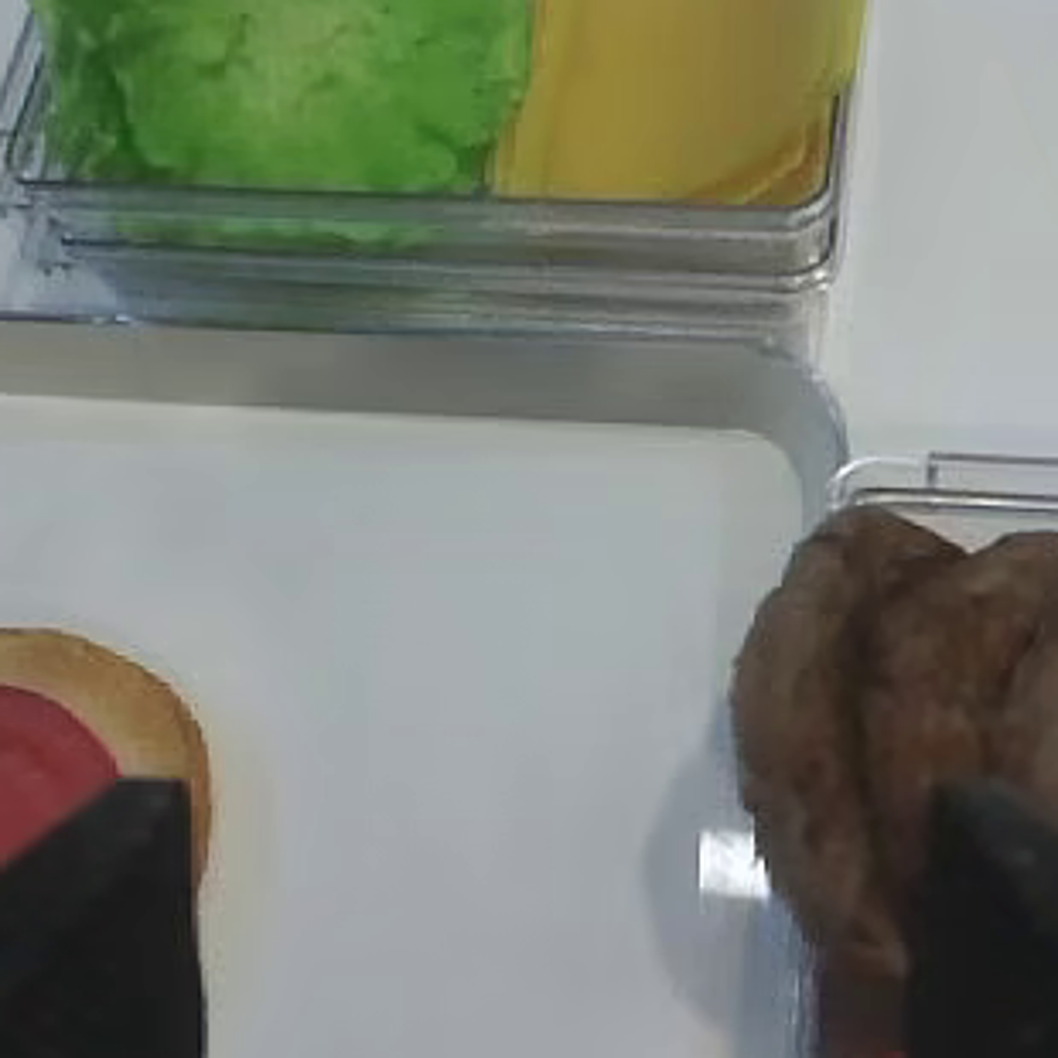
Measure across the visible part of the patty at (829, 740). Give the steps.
Actual span ≈ 8.0 cm
Edges: (803, 926), (862, 511)
Span in the image = √((862 − 803)² + (926 − 511)²) = 419 px
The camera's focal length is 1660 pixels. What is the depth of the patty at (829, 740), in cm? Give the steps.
Depth = focal length × actual span / span in the image = 1660 × 8.0 / 419 = 31.7 cm
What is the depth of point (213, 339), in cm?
41.4
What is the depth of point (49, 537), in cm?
42.1
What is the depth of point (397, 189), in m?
0.408
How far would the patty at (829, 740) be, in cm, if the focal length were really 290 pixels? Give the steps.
Depth = focal length × actual span / span in the image = 290 × 8.0 / 419 = 5.5 cm
